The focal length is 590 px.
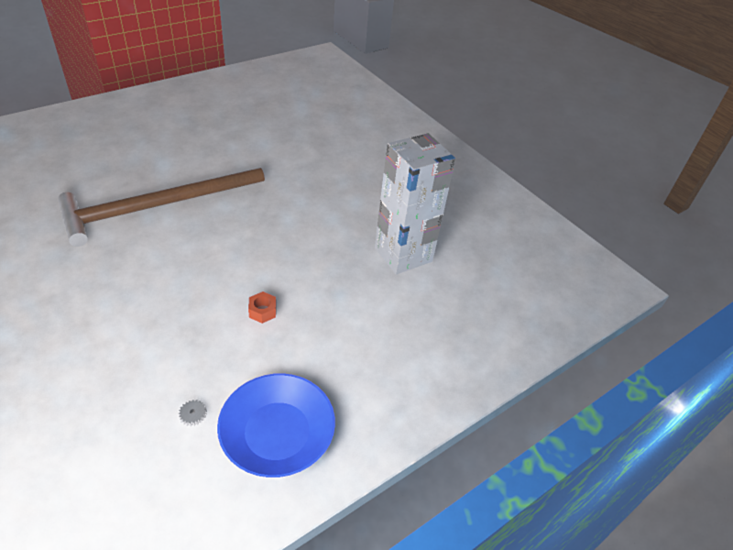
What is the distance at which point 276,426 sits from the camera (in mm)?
728

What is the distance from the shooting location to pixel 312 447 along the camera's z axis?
2.310 ft

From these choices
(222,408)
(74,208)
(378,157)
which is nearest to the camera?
(222,408)

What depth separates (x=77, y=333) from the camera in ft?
2.65

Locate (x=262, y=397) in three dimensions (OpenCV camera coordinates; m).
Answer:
(-0.133, 0.156, 0.750)

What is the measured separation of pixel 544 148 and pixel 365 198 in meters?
1.72

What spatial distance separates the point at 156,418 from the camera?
0.73m

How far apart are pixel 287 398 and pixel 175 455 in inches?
5.83

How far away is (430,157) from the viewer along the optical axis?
813mm

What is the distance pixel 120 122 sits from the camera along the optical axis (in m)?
1.17

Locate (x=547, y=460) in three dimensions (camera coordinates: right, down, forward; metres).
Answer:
(0.088, 0.090, 0.286)

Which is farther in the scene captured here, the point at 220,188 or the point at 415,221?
the point at 220,188

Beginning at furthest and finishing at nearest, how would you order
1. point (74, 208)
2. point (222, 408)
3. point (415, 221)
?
point (74, 208) → point (415, 221) → point (222, 408)

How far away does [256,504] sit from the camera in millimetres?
663

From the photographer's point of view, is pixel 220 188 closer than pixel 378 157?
Yes

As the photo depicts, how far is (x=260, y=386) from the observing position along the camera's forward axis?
0.75 metres

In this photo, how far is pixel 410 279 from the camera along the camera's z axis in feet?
3.05

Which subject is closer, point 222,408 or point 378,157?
point 222,408

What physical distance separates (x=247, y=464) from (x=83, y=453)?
19.5cm

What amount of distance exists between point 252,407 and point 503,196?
62.3cm

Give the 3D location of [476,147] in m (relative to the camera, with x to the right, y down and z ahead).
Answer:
(0.472, -0.546, 2.512)

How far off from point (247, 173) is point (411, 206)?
0.35m

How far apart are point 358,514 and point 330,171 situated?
804 millimetres
